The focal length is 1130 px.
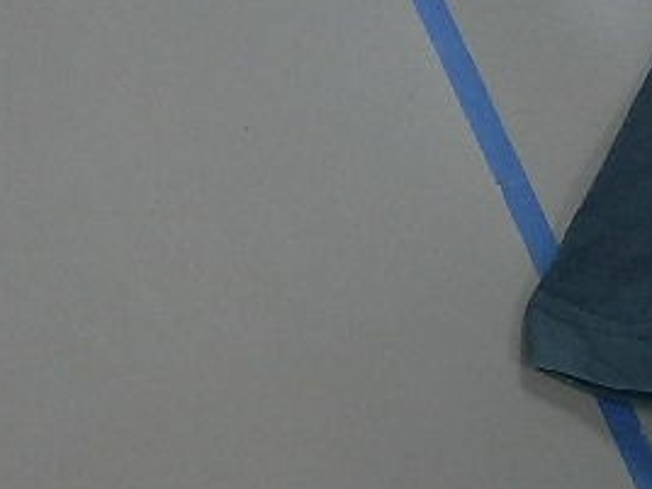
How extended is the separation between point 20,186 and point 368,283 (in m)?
0.111

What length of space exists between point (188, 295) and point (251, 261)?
0.022 m

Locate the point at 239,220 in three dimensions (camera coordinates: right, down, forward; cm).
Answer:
(-2.7, -0.8, 35.5)

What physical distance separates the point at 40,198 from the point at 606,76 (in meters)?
0.188

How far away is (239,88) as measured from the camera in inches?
14.47

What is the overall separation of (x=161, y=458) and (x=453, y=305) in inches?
3.90

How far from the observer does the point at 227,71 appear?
1.211 ft

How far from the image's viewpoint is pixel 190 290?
1.140ft

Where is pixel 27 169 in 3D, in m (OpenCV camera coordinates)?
(-0.091, -0.023, 0.357)

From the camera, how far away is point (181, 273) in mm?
349

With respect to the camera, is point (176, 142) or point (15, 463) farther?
point (176, 142)

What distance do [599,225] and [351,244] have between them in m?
0.080

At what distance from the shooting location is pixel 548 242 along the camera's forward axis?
358mm

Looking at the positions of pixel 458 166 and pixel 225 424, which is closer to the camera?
pixel 225 424

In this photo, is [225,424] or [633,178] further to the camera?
[633,178]

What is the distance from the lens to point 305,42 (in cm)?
37.4

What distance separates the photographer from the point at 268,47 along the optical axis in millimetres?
372

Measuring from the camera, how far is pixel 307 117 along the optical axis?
366mm

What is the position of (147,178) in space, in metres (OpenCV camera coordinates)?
(-0.055, -0.020, 0.357)

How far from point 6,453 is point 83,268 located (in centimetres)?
5.9

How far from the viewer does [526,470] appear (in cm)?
33.5
